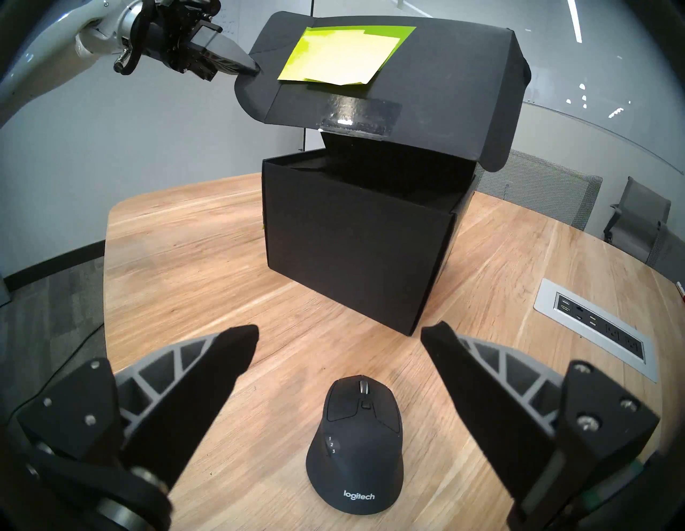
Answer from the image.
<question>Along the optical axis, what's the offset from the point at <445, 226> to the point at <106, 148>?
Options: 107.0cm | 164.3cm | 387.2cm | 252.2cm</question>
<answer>107.0cm</answer>
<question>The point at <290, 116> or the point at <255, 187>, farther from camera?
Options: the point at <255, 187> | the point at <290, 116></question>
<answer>the point at <255, 187></answer>
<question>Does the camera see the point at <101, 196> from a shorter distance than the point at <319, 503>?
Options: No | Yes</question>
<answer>No</answer>
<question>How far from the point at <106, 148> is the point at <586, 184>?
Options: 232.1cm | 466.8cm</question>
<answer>232.1cm</answer>
